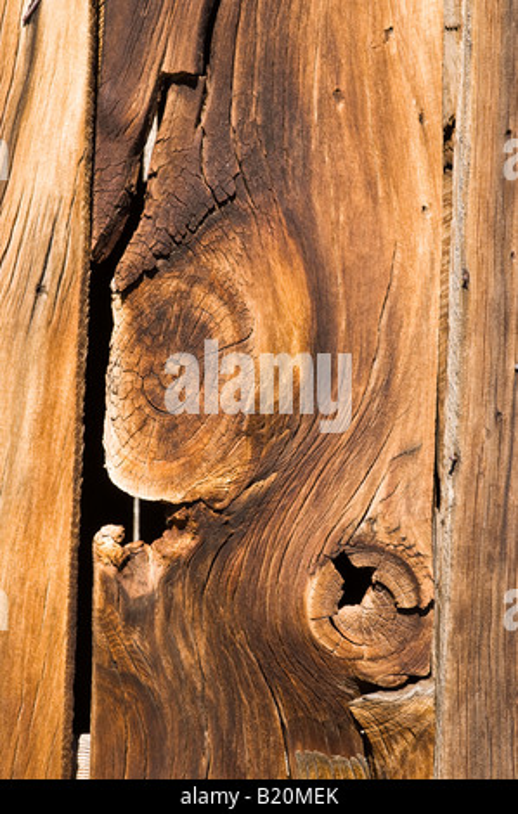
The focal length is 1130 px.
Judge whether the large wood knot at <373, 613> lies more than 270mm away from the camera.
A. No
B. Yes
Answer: B
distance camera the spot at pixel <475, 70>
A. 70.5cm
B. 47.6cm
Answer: B
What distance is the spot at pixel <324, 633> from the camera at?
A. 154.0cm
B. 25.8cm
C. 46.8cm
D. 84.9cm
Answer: C
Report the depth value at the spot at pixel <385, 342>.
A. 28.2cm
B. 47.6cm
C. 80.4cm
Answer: B
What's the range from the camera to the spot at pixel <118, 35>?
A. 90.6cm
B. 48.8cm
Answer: B
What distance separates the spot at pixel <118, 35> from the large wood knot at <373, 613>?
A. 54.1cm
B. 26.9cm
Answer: B
